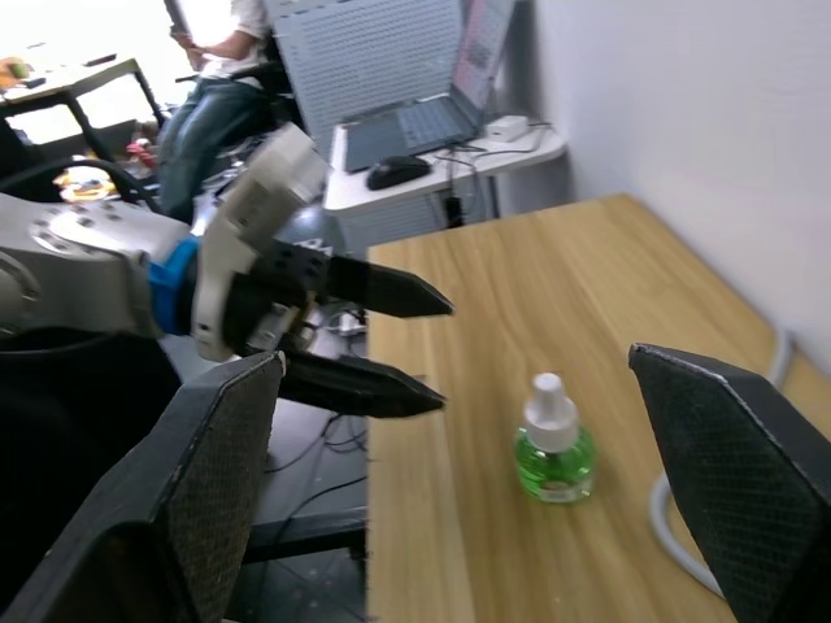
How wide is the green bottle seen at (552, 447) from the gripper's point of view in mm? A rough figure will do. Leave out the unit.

41

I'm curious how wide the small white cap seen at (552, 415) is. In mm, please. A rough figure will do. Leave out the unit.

28

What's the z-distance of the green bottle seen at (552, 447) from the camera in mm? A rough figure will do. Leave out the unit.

276

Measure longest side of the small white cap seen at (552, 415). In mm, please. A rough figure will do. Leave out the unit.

44

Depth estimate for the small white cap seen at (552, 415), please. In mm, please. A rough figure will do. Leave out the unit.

272

